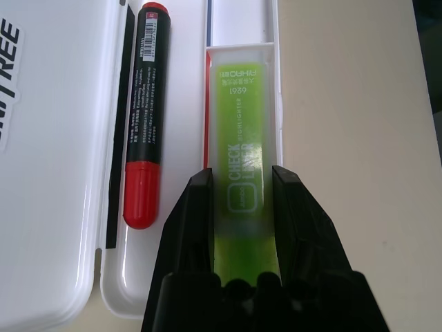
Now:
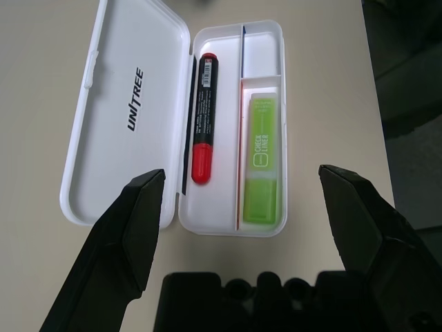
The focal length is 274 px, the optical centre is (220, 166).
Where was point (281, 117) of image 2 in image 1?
[273, 116]
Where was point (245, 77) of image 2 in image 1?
[214, 46]
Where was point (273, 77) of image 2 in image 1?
[259, 46]
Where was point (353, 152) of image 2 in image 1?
[391, 177]
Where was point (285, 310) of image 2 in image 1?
on the gripper
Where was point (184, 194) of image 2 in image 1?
[111, 247]
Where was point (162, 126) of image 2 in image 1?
[69, 130]
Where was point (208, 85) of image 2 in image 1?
[152, 58]
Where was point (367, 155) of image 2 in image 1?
[414, 183]
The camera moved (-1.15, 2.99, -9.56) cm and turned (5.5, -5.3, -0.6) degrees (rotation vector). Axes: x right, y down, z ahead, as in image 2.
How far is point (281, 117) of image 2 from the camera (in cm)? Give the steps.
Match in image 1: (273, 116)
Lens distortion: small
With the camera's turn undone = (273, 116) rotated by (-5.5, 5.3, 0.6) degrees = (299, 143)
Parallax in y = 143 - 117 = 26 px
Pixels from centre = 143 - 166 = -23 px
Depth = (focal length * move down - pixels from centre * move ahead) / parallax = (274 * 2.99 - (-23) * (-9.56)) / 26 = (819.26 - 219.88) / 26 = 599.38 / 26 = 23.1 cm
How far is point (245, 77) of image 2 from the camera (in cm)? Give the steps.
Match in image 1: (214, 46)
Lens distortion: small
With the camera's turn undone = (214, 46) rotated by (-5.5, 5.3, 0.6) degrees = (240, 76)
Parallax in x = 240 - 245 = -5 px, too small to triangulate
Estimated depth ≈ 25.3 cm
